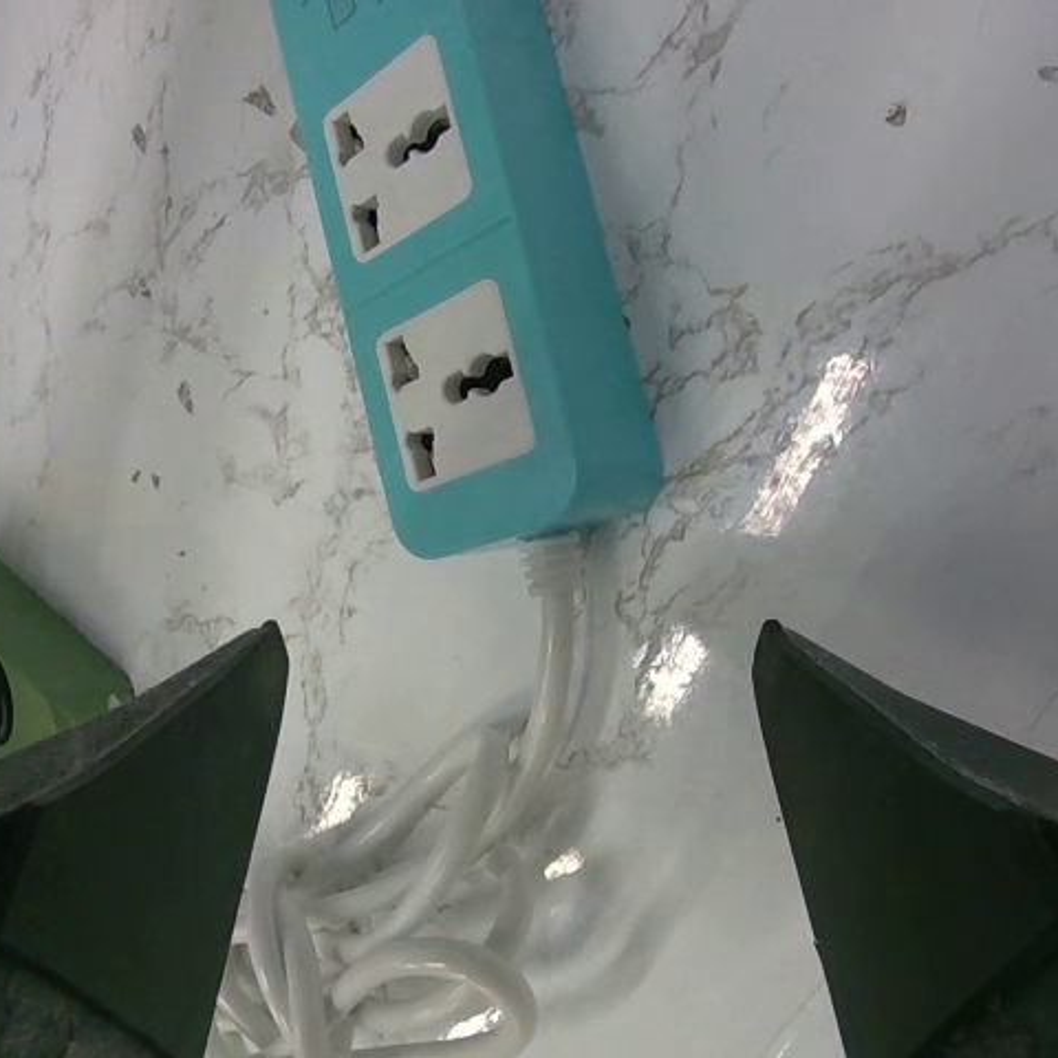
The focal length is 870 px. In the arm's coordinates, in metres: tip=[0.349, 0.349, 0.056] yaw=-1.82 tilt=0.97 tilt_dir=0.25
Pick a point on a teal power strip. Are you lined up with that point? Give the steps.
Teal power strip: pixel (492, 342)
Where the gripper would land, going straight down: (636, 618)
Error right in the image ≈ -0.012 m
Error up in the image ≈ 0.055 m
Image right, in the arm's axes = (cos(yaw), sin(yaw)) = (cos(-1.82), sin(-1.82)) = (-0.247, -0.969)
Image up, in the arm's axes = (-sin(yaw), cos(yaw)) = (0.969, -0.247)
Move = error right · image right + error up · image up = -0.012 · (-0.247, -0.969) + 0.055 · (0.969, -0.247) = (0.056, -0.002) m
Target = tip + move = (0.349, 0.349) + (0.056, -0.002) = (0.405, 0.347) m
Length of the move = √(0.056² + (-0.002)²) = 0.056 m
Lined up (within 0.02 m)? 0.056 ≥ 0.02, so no
